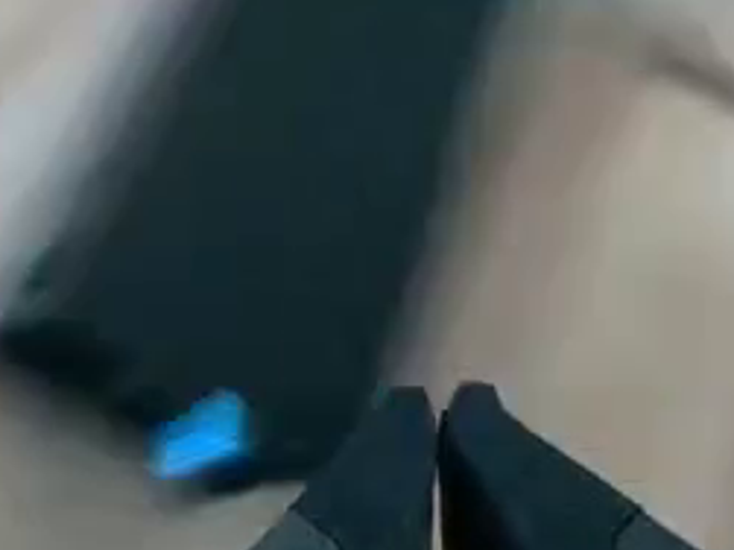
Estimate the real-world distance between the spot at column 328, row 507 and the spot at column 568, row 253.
Somewhere around 16.9 centimeters.
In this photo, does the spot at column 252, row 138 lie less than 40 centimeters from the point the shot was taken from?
yes
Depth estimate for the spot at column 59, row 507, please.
Roughly 15.3 centimeters.
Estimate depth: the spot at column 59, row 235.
It's roughly 16.1 centimeters from the lens.
